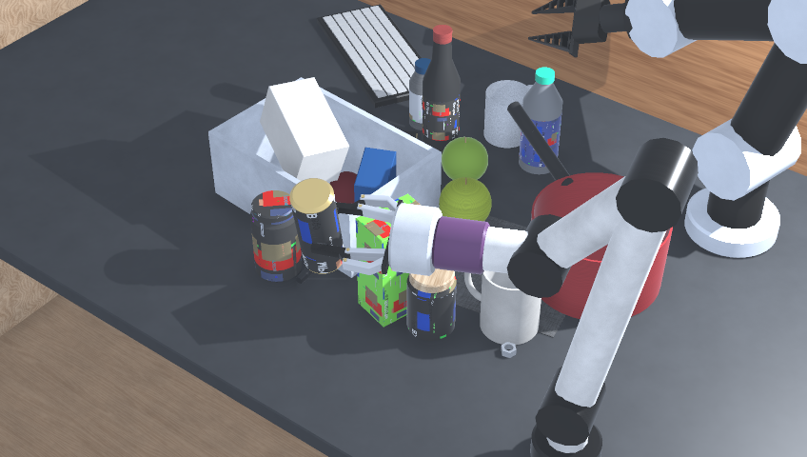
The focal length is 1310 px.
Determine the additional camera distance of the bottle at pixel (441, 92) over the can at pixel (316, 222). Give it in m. 0.51
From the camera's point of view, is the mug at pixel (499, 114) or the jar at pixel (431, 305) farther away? mug
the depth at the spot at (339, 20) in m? 2.45
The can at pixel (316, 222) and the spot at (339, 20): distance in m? 0.98
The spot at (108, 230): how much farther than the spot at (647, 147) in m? 0.65
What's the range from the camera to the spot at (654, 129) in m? 2.22
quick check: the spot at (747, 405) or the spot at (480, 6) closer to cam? spot at (747, 405)
